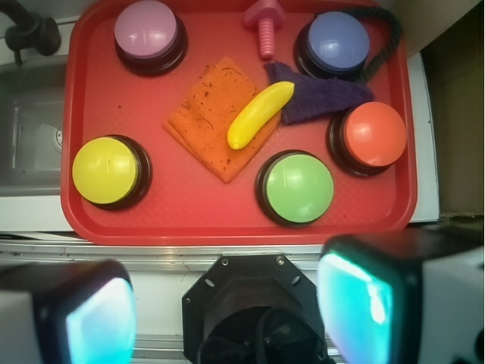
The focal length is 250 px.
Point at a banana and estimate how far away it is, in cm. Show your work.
Pixel: (259, 115)
Edge pixels: (228, 144), (288, 82)
Apparent size = √((288 − 228)² + (144 − 82)²) = 86 px
True size ≈ 8.7 cm
Distance = focal length × true size ÷ apparent size = 250 × 8.7 ÷ 86 = 25.3 cm
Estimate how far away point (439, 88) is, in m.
0.304
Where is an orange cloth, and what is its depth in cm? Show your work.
Pixel: (208, 126)
Edge pixels: (192, 154), (254, 85)
Apparent size = √((254 − 192)² + (154 − 85)²) = 93 px
True size ≈ 10.2 cm
Distance = focal length × true size ÷ apparent size = 250 × 10.2 ÷ 93 = 27.4 cm
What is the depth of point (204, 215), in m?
0.281
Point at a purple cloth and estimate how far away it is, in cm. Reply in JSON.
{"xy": [321, 96], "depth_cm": 27.2}
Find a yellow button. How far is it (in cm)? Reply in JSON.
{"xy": [106, 171], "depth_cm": 25.0}
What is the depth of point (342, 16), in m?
0.271
